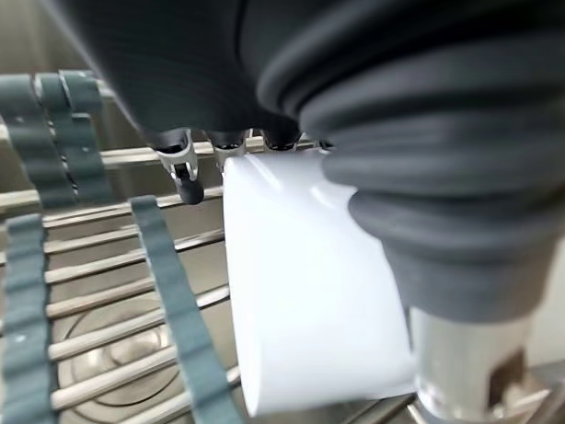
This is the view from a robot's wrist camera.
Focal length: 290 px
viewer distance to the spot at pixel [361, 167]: 0.06 m
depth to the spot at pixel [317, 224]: 0.08 m
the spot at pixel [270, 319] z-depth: 0.08 m
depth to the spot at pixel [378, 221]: 0.07 m
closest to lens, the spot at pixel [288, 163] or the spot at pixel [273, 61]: The spot at pixel [273, 61]
